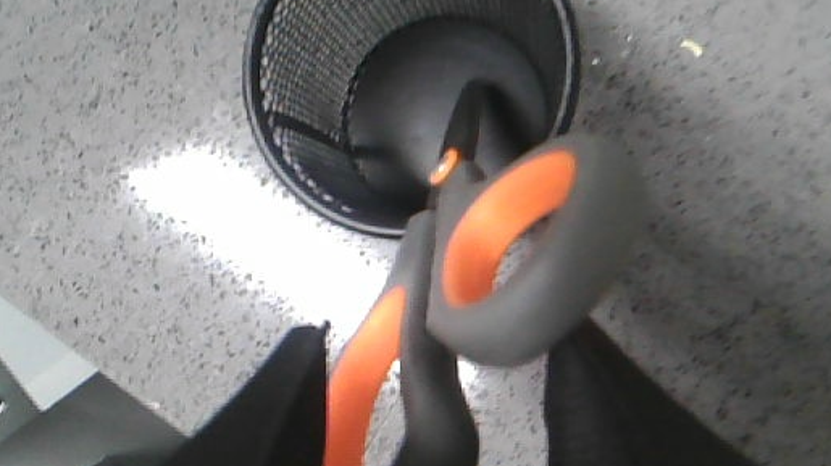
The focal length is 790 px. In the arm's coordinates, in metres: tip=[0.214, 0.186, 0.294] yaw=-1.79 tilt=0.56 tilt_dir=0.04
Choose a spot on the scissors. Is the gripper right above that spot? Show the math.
Scissors: pixel (444, 308)
Going straight down, the gripper lands at: (446, 378)
Offset right in the image: about 0.003 m
Offset up in the image: about 0.010 m
Image right, in the arm's axes = (cos(yaw), sin(yaw)) = (cos(-1.79), sin(-1.79)) = (-0.217, -0.976)
Image up, in the arm's axes = (-sin(yaw), cos(yaw)) = (0.976, -0.217)
Move = offset right * image right + offset up * image up = 0.003 * (-0.217, -0.976) + 0.010 * (0.976, -0.217) = (0.009, -0.005) m
New position = tip + move = (0.214, 0.186) + (0.009, -0.005) = (0.223, 0.181) m
Length of the move = sqrt(0.009^2 + (-0.005)^2) = 0.010 m
Lined up (within 0.02 m)? 0.010 < 0.02, so yes
